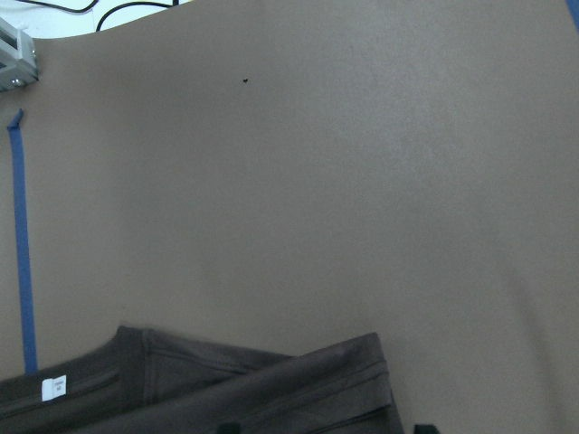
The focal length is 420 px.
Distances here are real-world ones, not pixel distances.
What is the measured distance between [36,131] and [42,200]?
0.182ft

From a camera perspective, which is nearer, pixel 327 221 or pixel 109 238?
pixel 327 221

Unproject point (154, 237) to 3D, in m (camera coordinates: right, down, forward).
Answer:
(-0.092, 0.015, 0.283)

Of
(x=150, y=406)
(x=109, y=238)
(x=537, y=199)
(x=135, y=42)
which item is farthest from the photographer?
(x=135, y=42)

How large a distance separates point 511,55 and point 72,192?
0.307m

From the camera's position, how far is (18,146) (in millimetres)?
319

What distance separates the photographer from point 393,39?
27.3cm

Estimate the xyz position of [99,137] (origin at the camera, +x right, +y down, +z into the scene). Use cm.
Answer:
(-14.0, -5.7, 30.6)

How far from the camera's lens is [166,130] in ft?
0.968

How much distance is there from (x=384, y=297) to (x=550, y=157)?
0.409 ft

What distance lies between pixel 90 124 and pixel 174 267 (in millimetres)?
128

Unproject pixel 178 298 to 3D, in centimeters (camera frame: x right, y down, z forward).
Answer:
(-7.3, 5.4, 27.1)

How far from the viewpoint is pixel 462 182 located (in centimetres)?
24.8

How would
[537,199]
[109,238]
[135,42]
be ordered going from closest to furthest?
[537,199] < [109,238] < [135,42]

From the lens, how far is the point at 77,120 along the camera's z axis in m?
0.312

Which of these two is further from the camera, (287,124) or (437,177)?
(287,124)

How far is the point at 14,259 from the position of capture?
0.303m

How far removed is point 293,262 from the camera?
261 millimetres

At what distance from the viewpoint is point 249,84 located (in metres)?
0.288

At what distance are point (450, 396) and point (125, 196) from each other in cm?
24.2

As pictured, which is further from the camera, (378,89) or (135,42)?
(135,42)

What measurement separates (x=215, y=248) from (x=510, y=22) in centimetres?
23.4

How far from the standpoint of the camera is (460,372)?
0.231 metres
